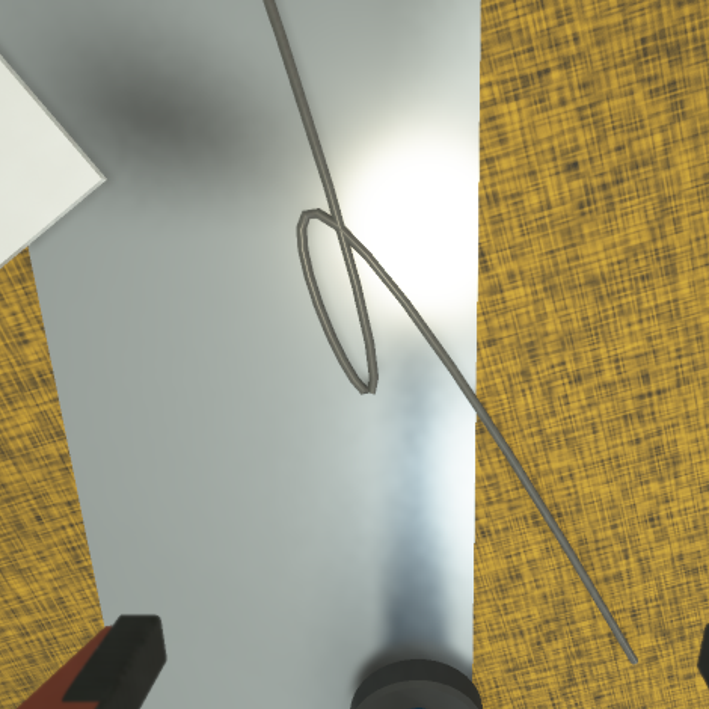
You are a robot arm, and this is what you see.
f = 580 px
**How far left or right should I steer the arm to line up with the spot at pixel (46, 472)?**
Left by 225 mm

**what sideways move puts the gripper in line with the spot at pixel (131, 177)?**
Left by 152 mm

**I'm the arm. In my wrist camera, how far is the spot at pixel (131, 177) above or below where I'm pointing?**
Up by 75 mm

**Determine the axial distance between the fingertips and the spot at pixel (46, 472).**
220 mm

